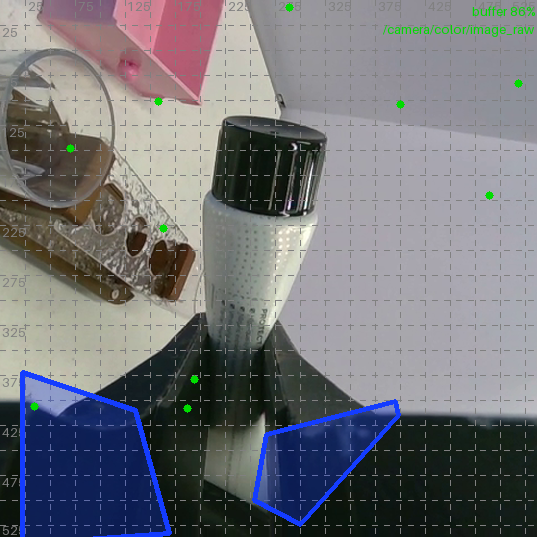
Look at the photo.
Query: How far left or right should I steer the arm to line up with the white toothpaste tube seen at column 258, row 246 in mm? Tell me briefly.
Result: Estimate: 7 mm right.
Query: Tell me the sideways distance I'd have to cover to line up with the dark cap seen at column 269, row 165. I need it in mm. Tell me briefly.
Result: About 9 mm right, I think.
